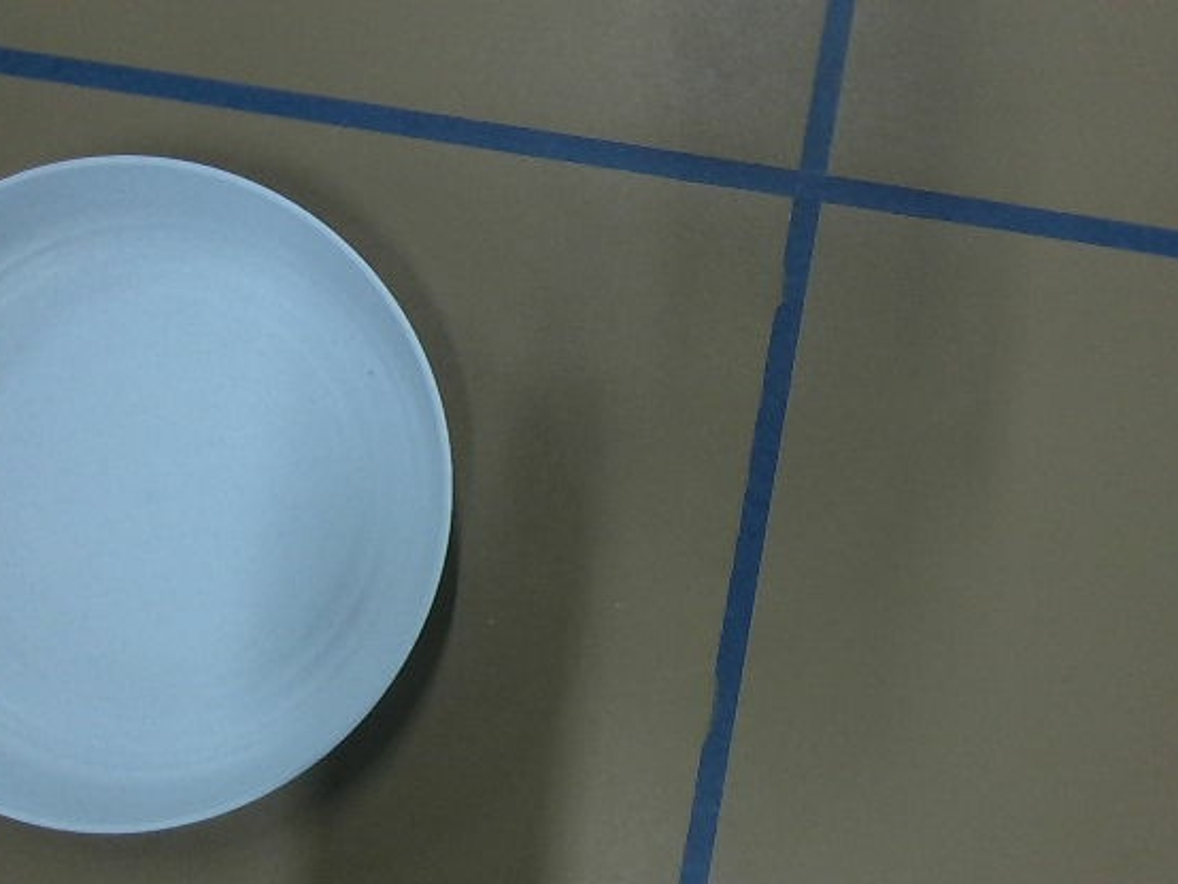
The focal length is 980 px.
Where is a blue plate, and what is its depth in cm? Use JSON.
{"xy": [186, 489], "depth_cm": 35.5}
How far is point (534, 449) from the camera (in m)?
0.358
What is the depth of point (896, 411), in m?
0.358
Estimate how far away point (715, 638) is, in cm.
35.6
